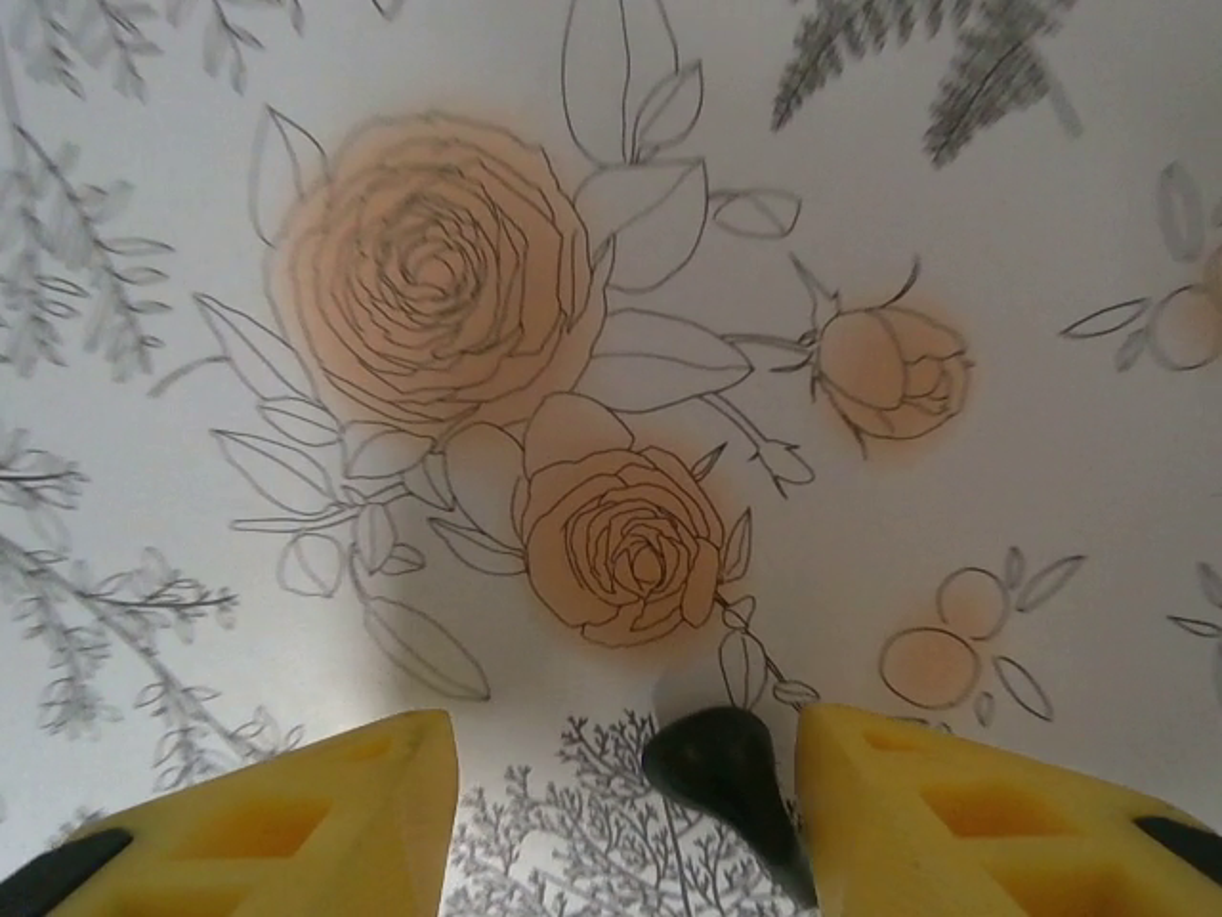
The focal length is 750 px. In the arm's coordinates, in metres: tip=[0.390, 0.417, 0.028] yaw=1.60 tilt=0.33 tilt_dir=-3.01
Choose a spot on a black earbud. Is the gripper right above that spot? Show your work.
Black earbud: pixel (724, 767)
Where the gripper would land: (627, 716)
Error right in the picture: about 0.012 m
Error up in the picture: about -0.002 m
Picture right, in the arm's axes = (cos(yaw), sin(yaw)) = (cos(1.60), sin(1.60)) = (-0.029, 1.000)
Picture up, in the arm's axes = (-sin(yaw), cos(yaw)) = (-1.000, -0.029)
Move = error right * picture right + error up * picture up = 0.012 * (-0.029, 1.000) + (-0.002) * (-1.000, -0.029) = (0.002, 0.012) m
New position = tip + move = (0.390, 0.417) + (0.002, 0.012) = (0.392, 0.429) m
Distance to move = sqrt(0.002^2 + 0.012^2) = 0.012 m
Lined up (within 0.02 m)? 0.012 < 0.02, so yes
